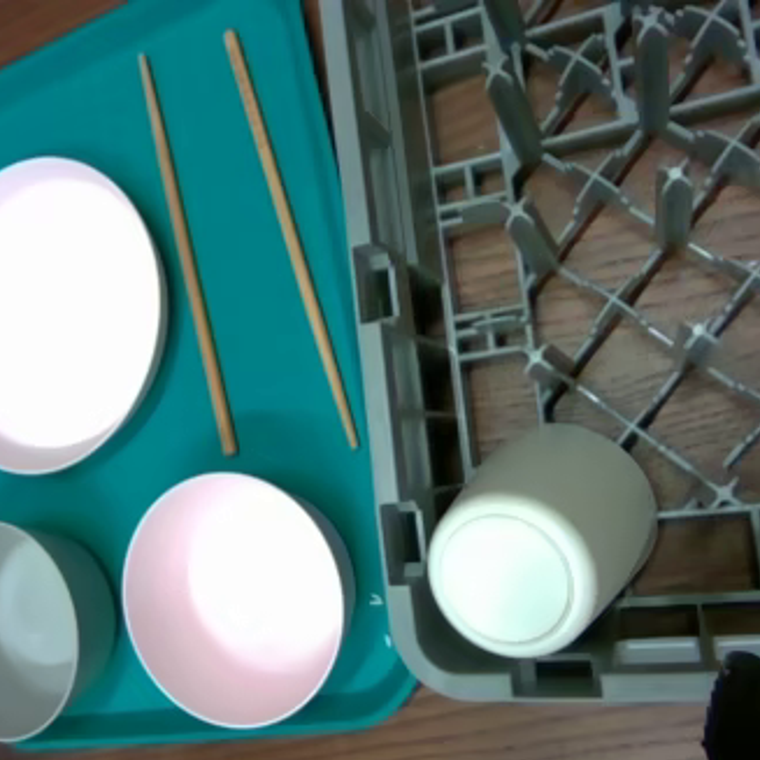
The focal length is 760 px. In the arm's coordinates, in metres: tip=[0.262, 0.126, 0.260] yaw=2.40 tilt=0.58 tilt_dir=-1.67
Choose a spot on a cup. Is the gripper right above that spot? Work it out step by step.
Cup: pixel (538, 547)
Going straight down, the gripper lands at: (523, 538)
Gap right in the picture ≈ 0.004 m
Gap up in the picture ≈ -0.003 m
Picture right, in the arm's axes = (cos(yaw), sin(yaw)) = (cos(2.40), sin(2.40)) = (-0.737, 0.675)
Picture up, in the arm's axes = (-sin(yaw), cos(yaw)) = (-0.675, -0.737)
Move = gap right × picture right + gap up × picture up = 0.004 × (-0.737, 0.675) + (-0.003) × (-0.675, -0.737) = (-0.001, 0.005) m
Target = tip + move = (0.262, 0.126) + (-0.001, 0.005) = (0.261, 0.131) m
Length of the move = √((-0.001)² + 0.005²) = 0.005 m
Lined up (within 0.02 m)? 0.005 < 0.02, so yes
